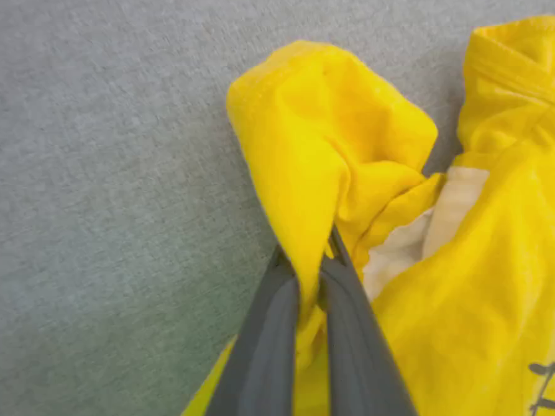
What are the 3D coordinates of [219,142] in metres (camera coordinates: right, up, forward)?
(-0.022, 0.026, 0.119)

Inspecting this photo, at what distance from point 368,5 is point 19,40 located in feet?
0.469

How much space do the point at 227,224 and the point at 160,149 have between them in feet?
0.122

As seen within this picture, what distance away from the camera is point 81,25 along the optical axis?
0.381ft

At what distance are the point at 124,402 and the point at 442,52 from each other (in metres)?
0.196

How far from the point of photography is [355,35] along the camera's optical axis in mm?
131

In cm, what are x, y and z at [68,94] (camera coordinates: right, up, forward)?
(-7.6, 4.2, 11.3)

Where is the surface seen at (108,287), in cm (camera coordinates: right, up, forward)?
(-5.9, -2.8, 11.0)

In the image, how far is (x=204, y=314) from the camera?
0.114 metres

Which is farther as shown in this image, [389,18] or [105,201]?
[389,18]

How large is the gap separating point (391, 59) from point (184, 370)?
0.502 ft

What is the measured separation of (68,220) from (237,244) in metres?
0.059

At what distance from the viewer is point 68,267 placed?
109 mm

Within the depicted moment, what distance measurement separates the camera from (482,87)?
0.125m

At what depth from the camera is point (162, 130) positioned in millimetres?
116

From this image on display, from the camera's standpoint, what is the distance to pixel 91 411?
4.21 inches

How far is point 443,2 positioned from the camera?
13.9 cm

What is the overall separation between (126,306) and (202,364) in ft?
0.111

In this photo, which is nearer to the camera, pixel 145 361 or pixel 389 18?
pixel 145 361

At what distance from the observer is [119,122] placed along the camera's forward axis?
115 mm
